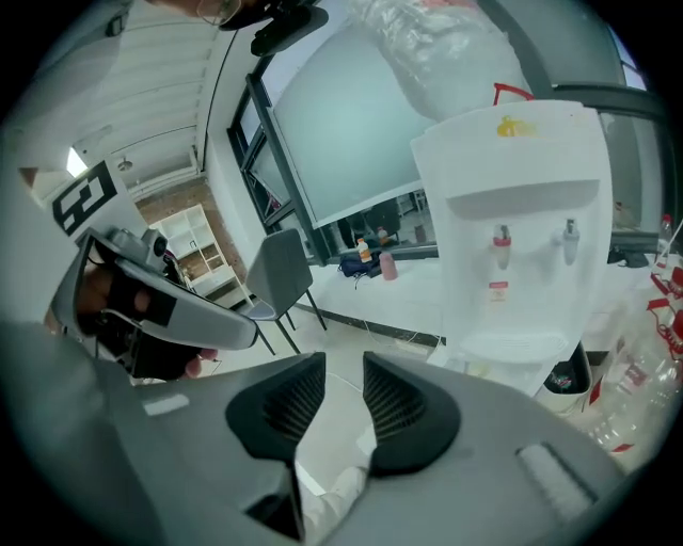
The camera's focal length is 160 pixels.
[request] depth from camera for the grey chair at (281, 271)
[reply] I'd say 78.7 cm.
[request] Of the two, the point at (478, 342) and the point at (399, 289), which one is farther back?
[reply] The point at (399, 289) is the farther one.
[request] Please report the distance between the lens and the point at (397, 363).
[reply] 8.7 cm or so.
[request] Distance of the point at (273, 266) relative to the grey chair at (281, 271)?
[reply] My estimate is 6.2 cm.
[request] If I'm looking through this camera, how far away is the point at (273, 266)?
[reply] About 73.2 cm from the camera.
